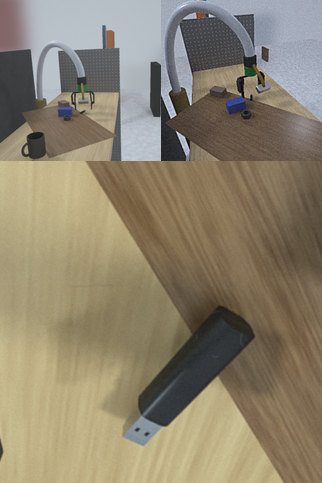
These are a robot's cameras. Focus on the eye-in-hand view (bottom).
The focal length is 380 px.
Q: Along the approach direction, how far is the plug @ (x=188, y=373) past the fingertips?
A: It's 0.9cm.
Q: Gripper-to-plug @ (x=188, y=373) alignment offset, please.
A: 0.5cm right and 1.2cm up to line up with the plug @ (x=188, y=373).
